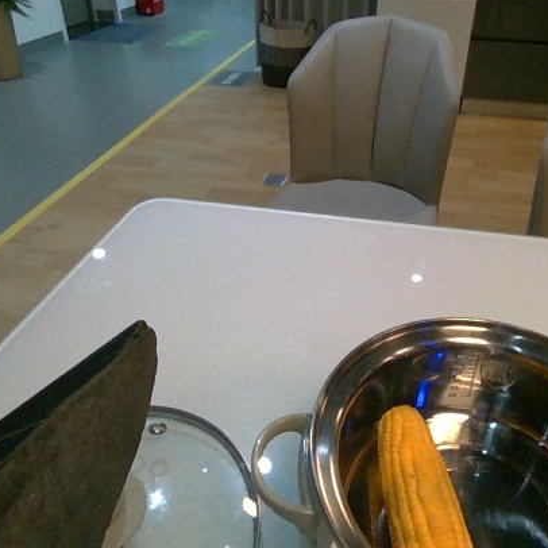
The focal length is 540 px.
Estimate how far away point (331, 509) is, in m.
0.30
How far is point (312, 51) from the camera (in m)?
1.51
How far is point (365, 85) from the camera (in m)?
1.53
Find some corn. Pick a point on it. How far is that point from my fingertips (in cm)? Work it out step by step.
Where the fingertips would meet: pixel (373, 345), depth ~ 10.2 cm
Corn: pixel (420, 485), depth ~ 32.3 cm
Forward = object depth - fingertip depth = 32.3 - 10.2 = 22.1 cm
Right of the fingertips ~ 4.8 cm
Down from the fingertips ~ 13.1 cm
Distance = sqrt(forward**2 + right**2 + down**2) = sqrt(22.1**2 + 4.8**2 + 13.1**2) = 26.1 cm
